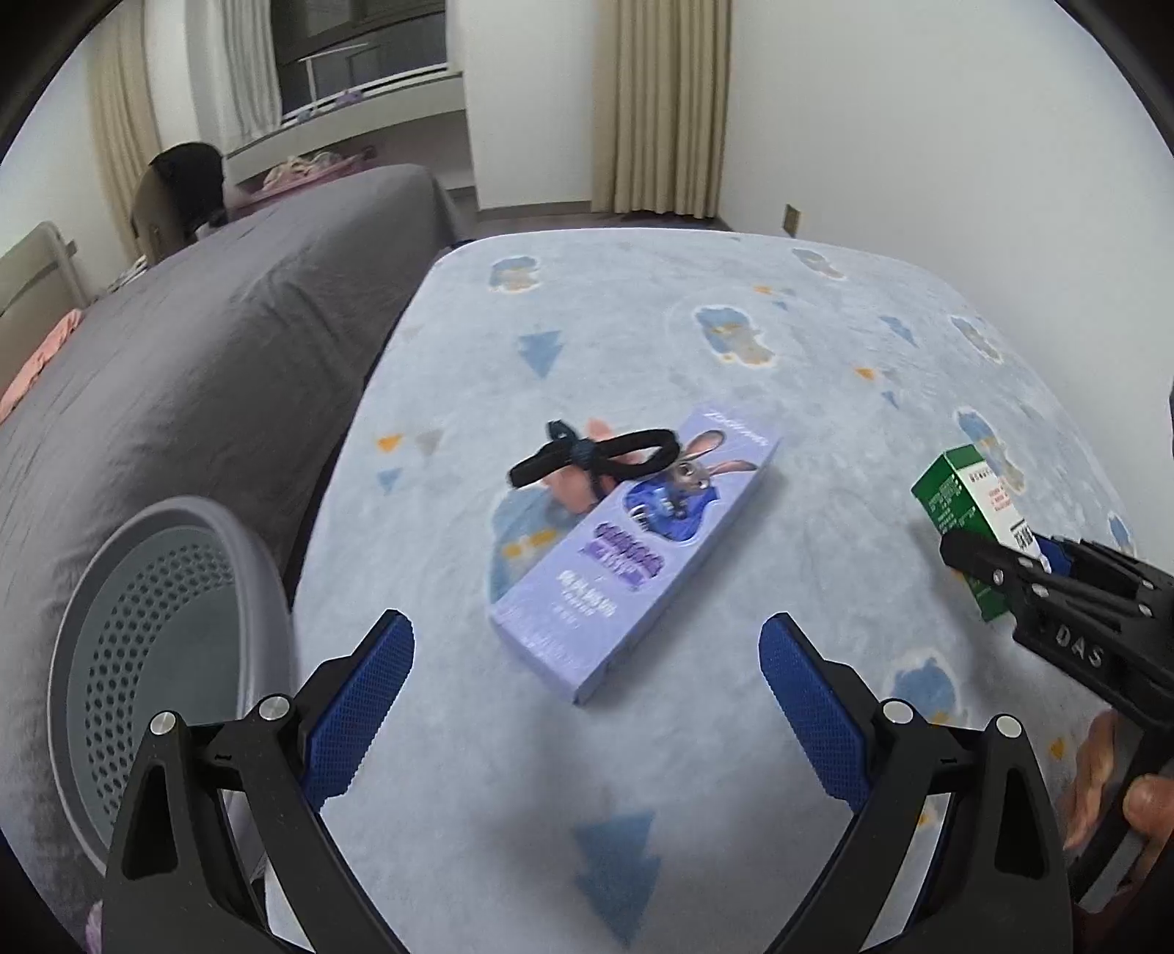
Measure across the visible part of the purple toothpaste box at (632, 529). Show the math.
True size ≈ 4.5 cm
Edges: (603, 501), (683, 580)
Apparent size = √((683 - 603)² + (580 - 501)²) = 112 px
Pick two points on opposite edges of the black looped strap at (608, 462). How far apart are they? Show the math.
True size ≈ 5.9 cm
Edges: (532, 456), (667, 467)
Apparent size = √((667 - 532)² + (467 - 456)²) = 135 px
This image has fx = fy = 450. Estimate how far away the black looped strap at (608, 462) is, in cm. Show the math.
Distance from the camera = focal length · true size / apparent size = 450 · 5.9 / 135 = 19.7 cm
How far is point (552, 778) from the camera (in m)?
0.14
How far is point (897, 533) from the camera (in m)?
0.20
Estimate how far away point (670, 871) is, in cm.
11.7
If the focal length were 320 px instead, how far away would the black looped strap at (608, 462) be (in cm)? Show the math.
Distance from the camera = focal length · true size / apparent size = 320 · 5.9 / 135 = 14.0 cm
